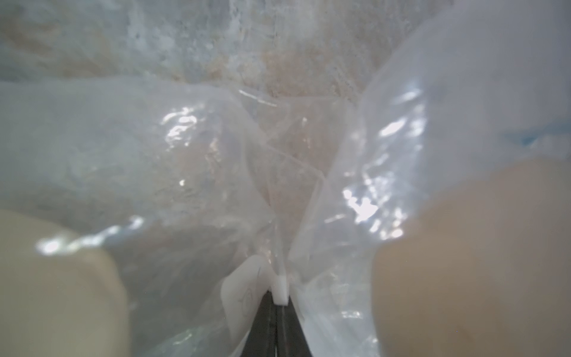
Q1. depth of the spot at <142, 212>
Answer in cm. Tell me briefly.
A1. About 6.6 cm.

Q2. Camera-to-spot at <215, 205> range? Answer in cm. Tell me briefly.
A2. I'd estimate 7.6 cm.

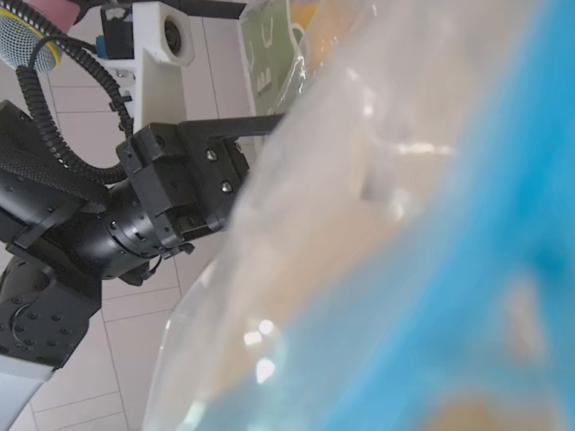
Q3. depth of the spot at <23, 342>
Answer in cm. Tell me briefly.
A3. About 34.4 cm.

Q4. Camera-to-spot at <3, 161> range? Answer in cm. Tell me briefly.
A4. I'd estimate 31.5 cm.

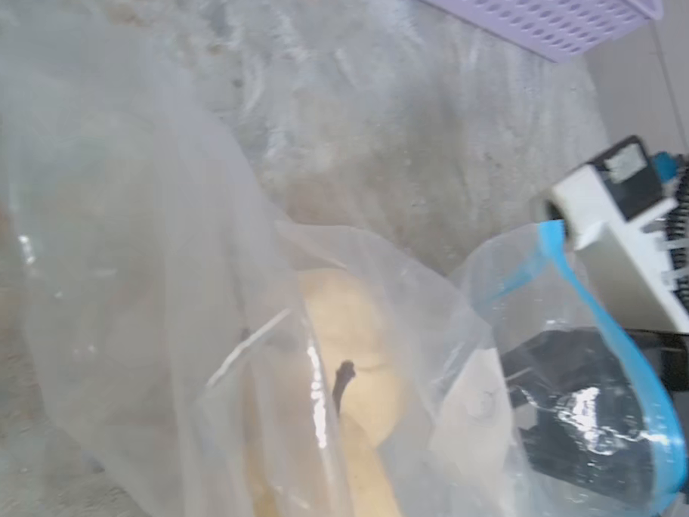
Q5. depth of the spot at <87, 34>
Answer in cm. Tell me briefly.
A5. About 23.1 cm.

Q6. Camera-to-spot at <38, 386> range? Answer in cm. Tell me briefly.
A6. I'd estimate 18.5 cm.

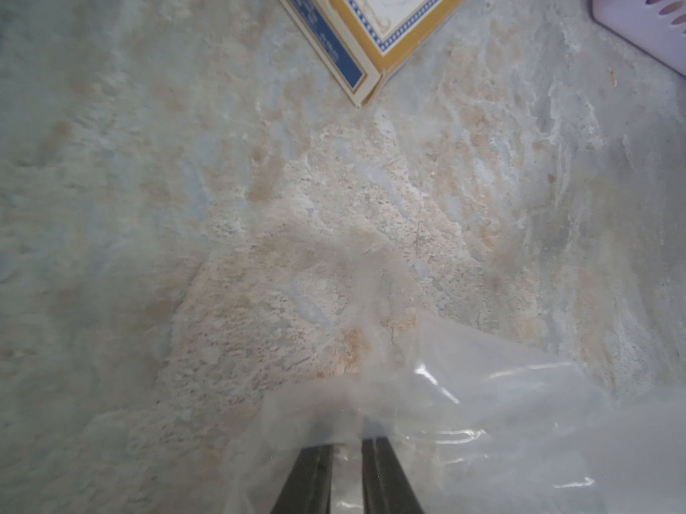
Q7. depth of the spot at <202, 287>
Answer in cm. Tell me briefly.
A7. About 8.4 cm.

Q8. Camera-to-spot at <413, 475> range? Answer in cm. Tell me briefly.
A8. I'd estimate 10.3 cm.

